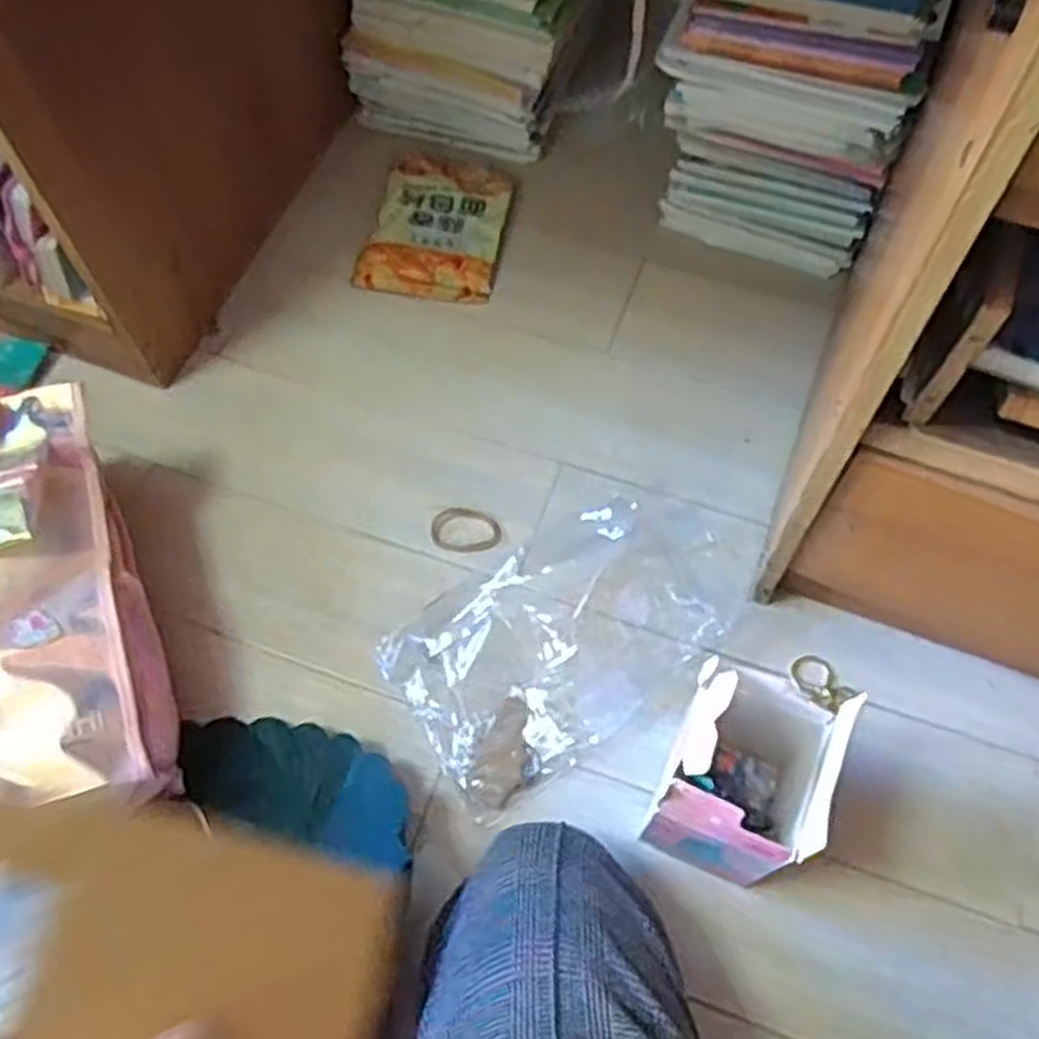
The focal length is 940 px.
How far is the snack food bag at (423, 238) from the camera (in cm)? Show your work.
Endpoints: (451, 159), (419, 297)
True size ≈ 14.9 cm
Apparent size = √((451 − 419)² + (297 − 159)²) = 142 px
Distance from the camera = focal length × true size / apparent size = 940 × 14.9 / 142 = 98.6 cm
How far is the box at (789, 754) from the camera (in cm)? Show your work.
Endpoints: (812, 655), (727, 881)
True size ≈ 16.5 cm
Apparent size = √((812 − 727)² + (881 − 655)²) = 241 px
Distance from the camera = focal length × true size / apparent size = 940 × 16.5 / 241 = 64.4 cm
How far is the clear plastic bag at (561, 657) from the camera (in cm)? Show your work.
Endpoints: (425, 739), (731, 549)
True size ≈ 29.5 cm
Apparent size = √((731 − 425)² + (739 − 549)²) = 360 px
Distance from the camera = focal length × true size / apparent size = 940 × 29.5 / 360 = 77.0 cm
